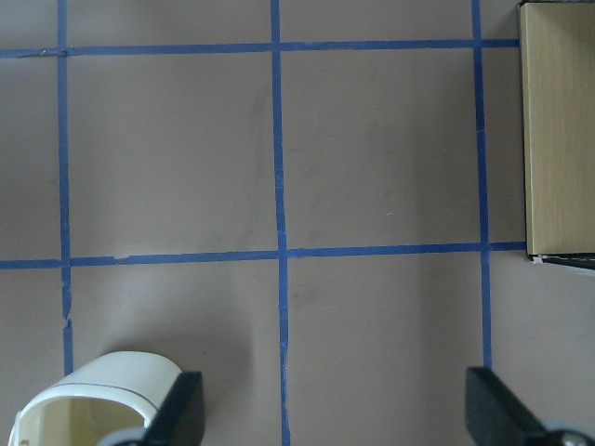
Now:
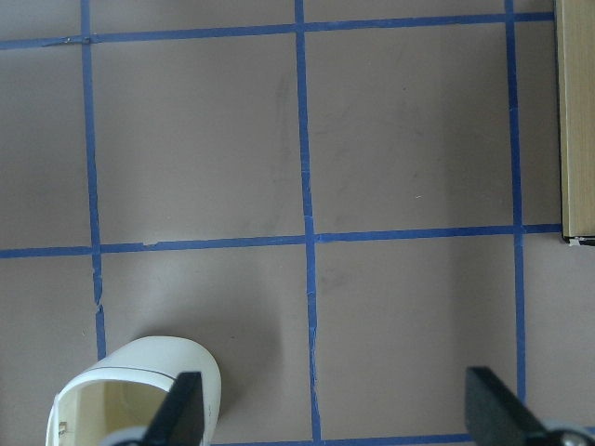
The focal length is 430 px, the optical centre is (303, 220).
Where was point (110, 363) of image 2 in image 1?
[76, 379]
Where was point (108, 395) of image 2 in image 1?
[73, 412]
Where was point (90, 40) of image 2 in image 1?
[66, 52]
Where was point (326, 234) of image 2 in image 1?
[299, 249]
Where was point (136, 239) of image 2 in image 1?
[107, 252]
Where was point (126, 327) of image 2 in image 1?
[95, 342]
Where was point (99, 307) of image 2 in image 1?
[67, 321]
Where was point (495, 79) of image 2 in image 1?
[463, 102]
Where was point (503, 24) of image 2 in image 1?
[471, 49]
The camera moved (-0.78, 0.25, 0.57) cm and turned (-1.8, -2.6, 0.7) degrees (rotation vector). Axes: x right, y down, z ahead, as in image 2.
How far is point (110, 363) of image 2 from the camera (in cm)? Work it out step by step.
Match in image 1: (76, 379)
Lens distortion: small
Without the rotation = (76, 379) rotated by (1.8, 2.6, -0.7) degrees = (104, 363)
Disparity in x = 104 − 110 = -6 px, too small to triangulate
Estimated depth ≈ 38.9 cm
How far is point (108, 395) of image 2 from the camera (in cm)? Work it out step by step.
Match in image 1: (73, 412)
Lens distortion: small
Without the rotation = (73, 412) rotated by (1.8, 2.6, -0.7) degrees = (103, 395)
Disparity in x = 103 − 108 = -5 px, too small to triangulate
Estimated depth ≈ 47.2 cm
